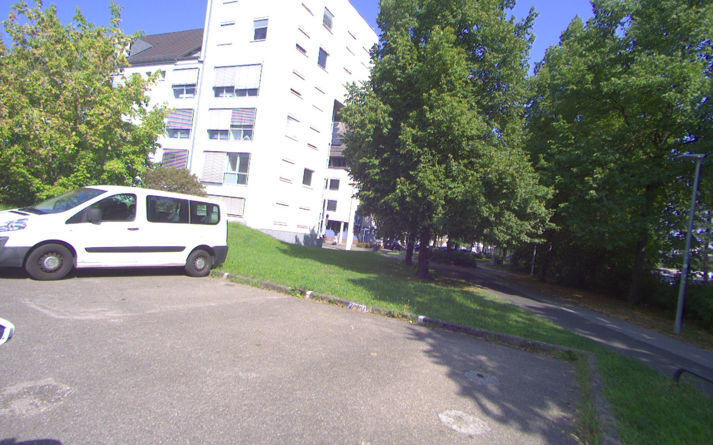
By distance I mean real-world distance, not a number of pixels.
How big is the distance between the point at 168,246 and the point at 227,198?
1882 centimetres

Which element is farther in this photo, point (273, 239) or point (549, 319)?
point (273, 239)

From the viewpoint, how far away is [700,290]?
1199 cm

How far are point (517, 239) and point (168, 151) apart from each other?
27.1m

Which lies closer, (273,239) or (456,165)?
(456,165)

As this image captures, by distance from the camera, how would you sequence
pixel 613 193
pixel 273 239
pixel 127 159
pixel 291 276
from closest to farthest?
pixel 291 276, pixel 613 193, pixel 127 159, pixel 273 239

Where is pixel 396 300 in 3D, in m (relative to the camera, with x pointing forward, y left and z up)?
(8.49, -0.89, -1.52)

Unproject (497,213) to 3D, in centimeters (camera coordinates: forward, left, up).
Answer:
(1121, -428, 55)

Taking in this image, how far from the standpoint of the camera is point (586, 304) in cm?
1364

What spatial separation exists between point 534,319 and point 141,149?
49.8ft

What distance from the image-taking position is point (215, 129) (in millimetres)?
27002

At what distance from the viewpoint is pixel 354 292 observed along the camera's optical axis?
8.99 m

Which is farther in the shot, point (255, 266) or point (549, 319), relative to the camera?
point (255, 266)

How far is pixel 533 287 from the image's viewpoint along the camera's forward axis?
17868 millimetres

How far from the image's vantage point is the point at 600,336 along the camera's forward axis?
785cm

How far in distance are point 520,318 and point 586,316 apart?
3588 mm

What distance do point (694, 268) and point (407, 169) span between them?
9.38m

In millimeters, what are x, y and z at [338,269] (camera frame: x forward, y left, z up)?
(13570, 725, -1312)

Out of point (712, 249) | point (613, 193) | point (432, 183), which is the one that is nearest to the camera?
point (432, 183)

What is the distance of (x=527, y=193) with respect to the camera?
1066 cm

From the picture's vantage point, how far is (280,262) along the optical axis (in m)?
13.9

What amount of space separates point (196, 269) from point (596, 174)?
13.5 metres

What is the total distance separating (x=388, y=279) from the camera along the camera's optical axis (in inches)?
497
